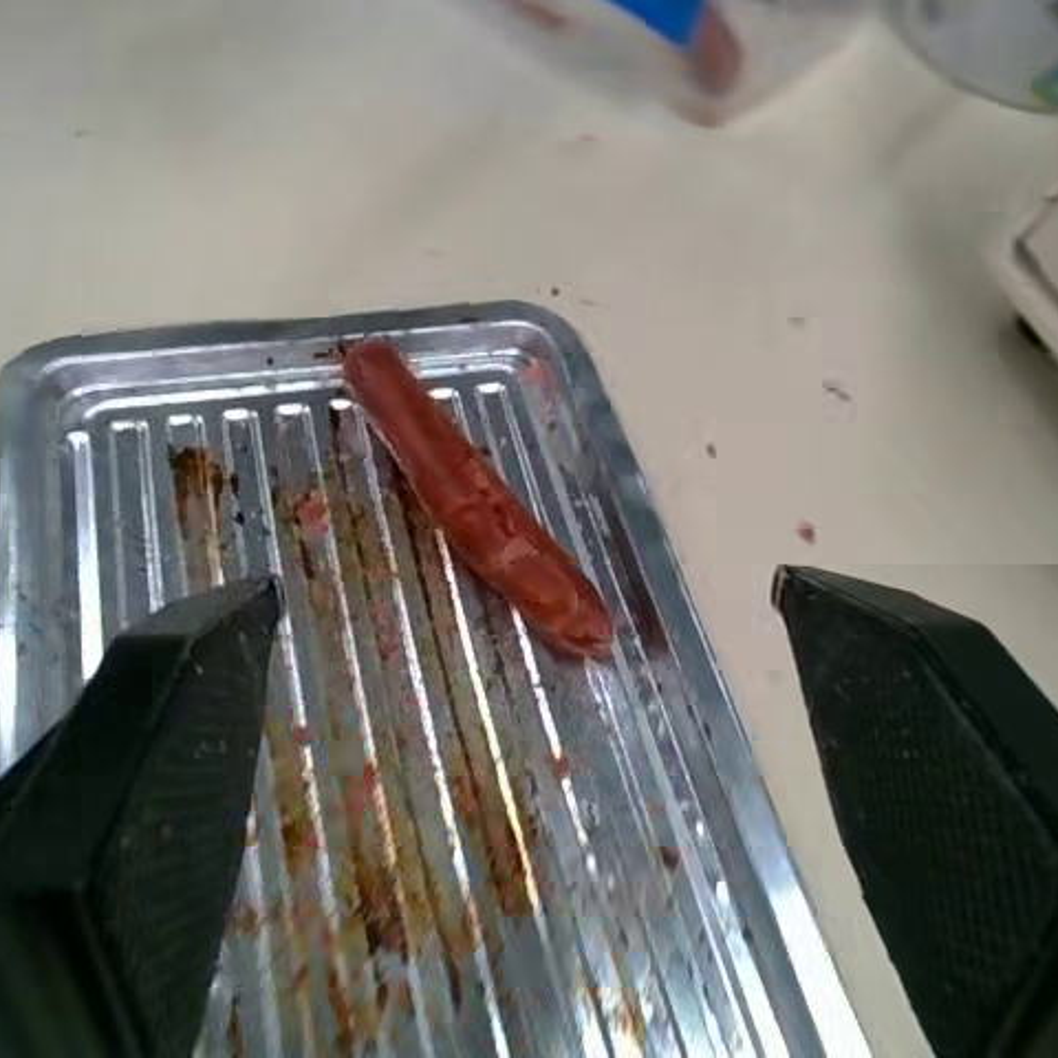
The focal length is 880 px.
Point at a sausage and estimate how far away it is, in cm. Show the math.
Location: (492, 530)
Edges: (345, 355), (601, 658)
Apparent size = √((601 − 345)² + (658 − 355)²) = 397 px
Real size ≈ 9.5 cm
Depth = focal length × real size / apparent size = 880 × 9.5 / 397 = 21.1 cm
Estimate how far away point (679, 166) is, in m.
0.29
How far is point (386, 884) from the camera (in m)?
0.16
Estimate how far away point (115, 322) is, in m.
0.22
